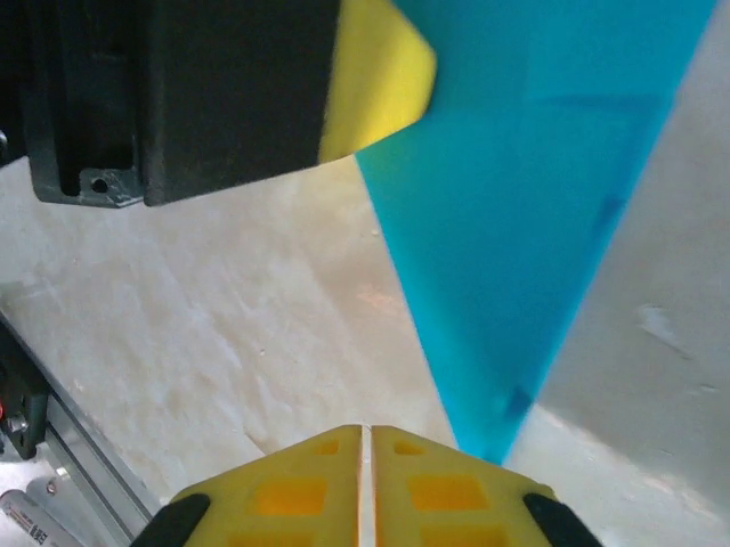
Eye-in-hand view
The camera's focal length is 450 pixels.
Find the depth of pixel column 642, row 275.
(A) 6cm (B) 4cm (C) 15cm (D) 9cm
-> D
Which sits closer to the camera, pixel column 650, row 516 or pixel column 40, row 409, in this frame?
(A) pixel column 650, row 516 (B) pixel column 40, row 409
-> A
Tell me: pixel column 548, row 392 or pixel column 253, row 211, which is nearer the camera?
(A) pixel column 548, row 392 (B) pixel column 253, row 211
-> A
Tell me the distance from the viewpoint to pixel column 457, row 218.
(A) 12cm (B) 5cm
-> A
what's the real distance pixel column 642, row 275 to pixel column 40, row 409
(A) 23cm (B) 35cm
-> B
What depth does the camera see pixel column 5, row 147 at?
(A) 21cm (B) 13cm (C) 8cm (D) 34cm
-> C
